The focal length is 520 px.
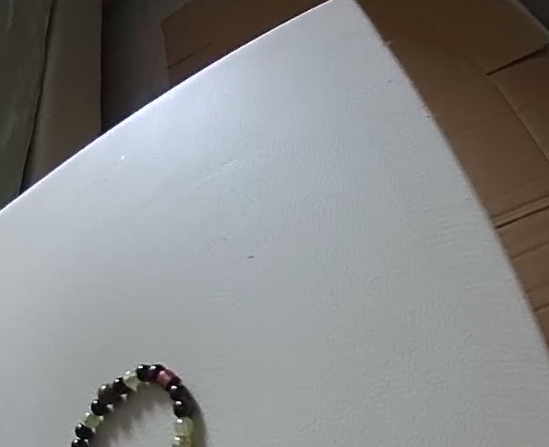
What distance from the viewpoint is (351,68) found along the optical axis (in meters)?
0.24

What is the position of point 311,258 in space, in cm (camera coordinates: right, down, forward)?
(1.5, 1.4, 20.2)

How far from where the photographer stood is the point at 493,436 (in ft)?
0.46

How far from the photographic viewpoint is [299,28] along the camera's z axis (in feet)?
0.90

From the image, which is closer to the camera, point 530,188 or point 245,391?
point 245,391

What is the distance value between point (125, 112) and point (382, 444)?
3.600 ft

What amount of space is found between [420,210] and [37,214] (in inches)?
9.51

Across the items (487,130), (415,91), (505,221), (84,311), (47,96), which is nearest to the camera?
(415,91)

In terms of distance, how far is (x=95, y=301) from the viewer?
24.9 cm

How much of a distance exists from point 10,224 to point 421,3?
0.84 m

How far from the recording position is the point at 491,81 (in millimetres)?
745

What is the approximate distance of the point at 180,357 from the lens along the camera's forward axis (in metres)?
0.21

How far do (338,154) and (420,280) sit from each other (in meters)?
0.07

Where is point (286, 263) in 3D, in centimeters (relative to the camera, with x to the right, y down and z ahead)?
(0.5, 1.6, 20.6)

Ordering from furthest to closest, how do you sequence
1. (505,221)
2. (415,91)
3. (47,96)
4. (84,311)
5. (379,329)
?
(47,96) → (505,221) → (84,311) → (415,91) → (379,329)

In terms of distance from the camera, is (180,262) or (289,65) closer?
(180,262)

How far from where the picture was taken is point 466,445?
142mm

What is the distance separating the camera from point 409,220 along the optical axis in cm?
19.0

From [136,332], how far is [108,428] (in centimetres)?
4.6

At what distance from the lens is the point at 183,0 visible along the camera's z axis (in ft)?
4.22

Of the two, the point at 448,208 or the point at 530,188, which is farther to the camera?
the point at 530,188

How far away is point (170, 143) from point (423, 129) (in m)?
0.14

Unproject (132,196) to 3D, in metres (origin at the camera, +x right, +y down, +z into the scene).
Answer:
(-0.076, -0.016, 0.273)
